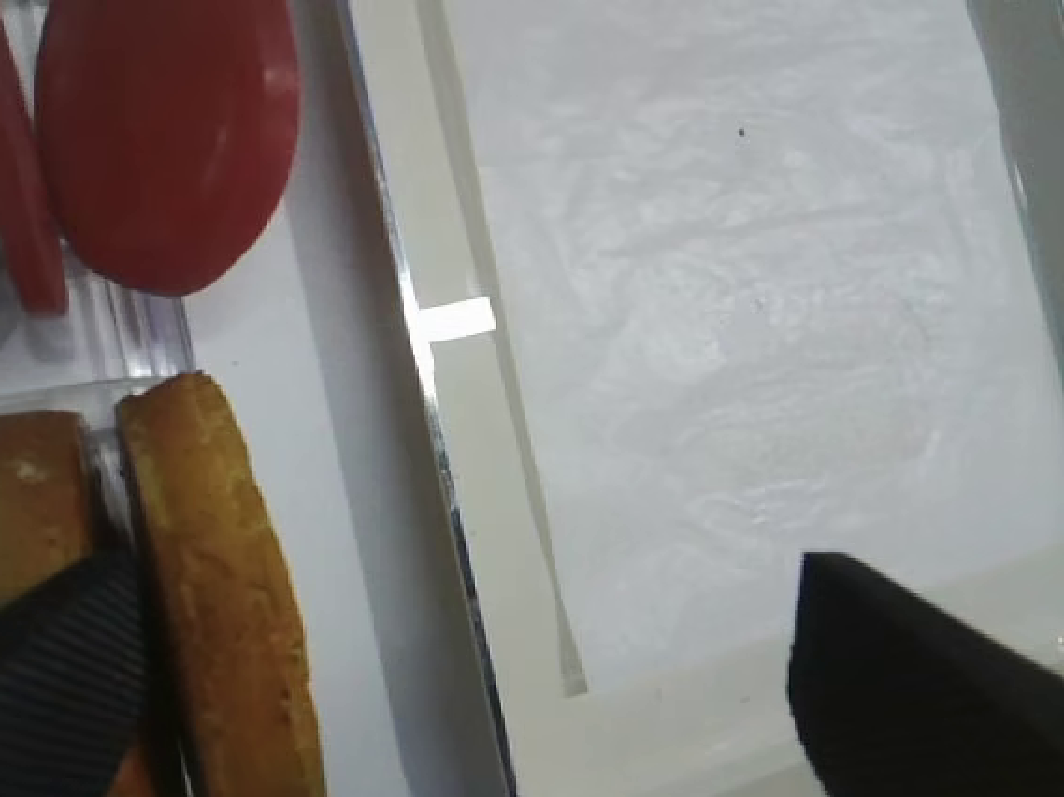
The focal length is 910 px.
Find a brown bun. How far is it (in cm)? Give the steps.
Pixel: (234, 627)
Edges: (170, 647), (300, 620)
Span in pixels = √((300 - 170)² + (647 - 620)²) = 133 px
Real span ≈ 1.9 cm
Distance from the camera = focal length × real span / span in pixels = 910 × 1.9 / 133 = 13.0 cm
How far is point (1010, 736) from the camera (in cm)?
7.7
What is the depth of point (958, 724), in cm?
8.5
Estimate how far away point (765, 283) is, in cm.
29.2
